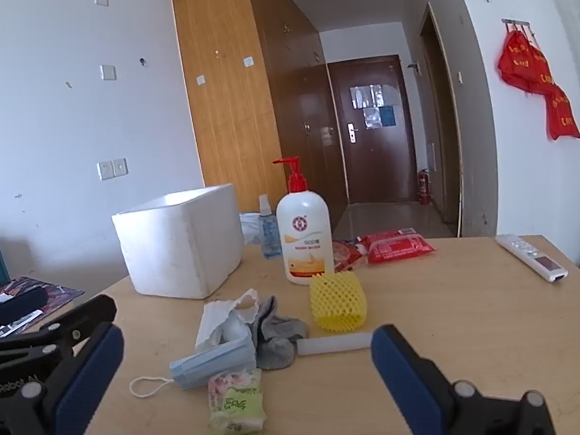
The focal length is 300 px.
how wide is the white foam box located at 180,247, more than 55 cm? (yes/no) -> no
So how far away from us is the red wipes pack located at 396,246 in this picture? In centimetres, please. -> Maybe 46.9 cm.
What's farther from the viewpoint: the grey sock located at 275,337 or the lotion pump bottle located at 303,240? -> the lotion pump bottle
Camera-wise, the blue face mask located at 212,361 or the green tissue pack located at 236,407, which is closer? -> It looks like the green tissue pack is nearer.
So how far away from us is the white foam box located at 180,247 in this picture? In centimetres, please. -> The depth is 45.9 cm.
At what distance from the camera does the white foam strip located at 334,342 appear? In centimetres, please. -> Roughly 30.2 cm from the viewpoint.
